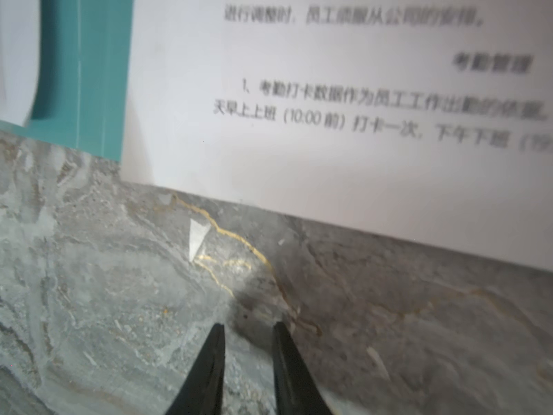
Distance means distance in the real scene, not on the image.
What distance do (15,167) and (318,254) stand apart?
174 millimetres

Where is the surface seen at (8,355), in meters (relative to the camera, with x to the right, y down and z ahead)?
(-0.202, 0.105, 0.152)

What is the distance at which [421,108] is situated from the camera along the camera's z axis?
2.82 inches

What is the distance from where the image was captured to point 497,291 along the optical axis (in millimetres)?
79

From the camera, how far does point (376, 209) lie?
7.8 cm

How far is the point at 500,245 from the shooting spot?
0.074m

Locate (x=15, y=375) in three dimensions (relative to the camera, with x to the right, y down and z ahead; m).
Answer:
(-0.198, 0.120, 0.154)

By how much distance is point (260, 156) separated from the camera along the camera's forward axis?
8.3 centimetres

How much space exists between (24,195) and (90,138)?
68 mm

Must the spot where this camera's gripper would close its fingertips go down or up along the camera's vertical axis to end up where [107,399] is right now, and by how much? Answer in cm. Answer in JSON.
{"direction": "down", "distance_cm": 6.2}

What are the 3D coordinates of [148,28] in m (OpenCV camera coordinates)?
(-0.050, -0.065, 0.083)

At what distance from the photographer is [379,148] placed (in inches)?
2.98

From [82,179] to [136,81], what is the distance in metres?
0.058

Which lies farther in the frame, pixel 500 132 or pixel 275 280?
pixel 275 280

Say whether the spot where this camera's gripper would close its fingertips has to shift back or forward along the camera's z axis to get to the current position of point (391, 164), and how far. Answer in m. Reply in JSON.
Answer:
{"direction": "back", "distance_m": 0.018}

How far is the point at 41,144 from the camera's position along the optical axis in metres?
0.109

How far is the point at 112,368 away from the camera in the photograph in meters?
0.126

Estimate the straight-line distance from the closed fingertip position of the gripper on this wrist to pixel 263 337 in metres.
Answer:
0.009

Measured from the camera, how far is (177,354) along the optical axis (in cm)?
11.3

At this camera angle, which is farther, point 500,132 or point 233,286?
point 233,286

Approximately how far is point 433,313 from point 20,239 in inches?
8.53

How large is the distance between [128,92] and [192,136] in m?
0.035

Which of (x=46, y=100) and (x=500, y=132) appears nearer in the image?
(x=500, y=132)

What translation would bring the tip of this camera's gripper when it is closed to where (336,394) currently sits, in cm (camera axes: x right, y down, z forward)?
(3.6, 2.1, 0.3)
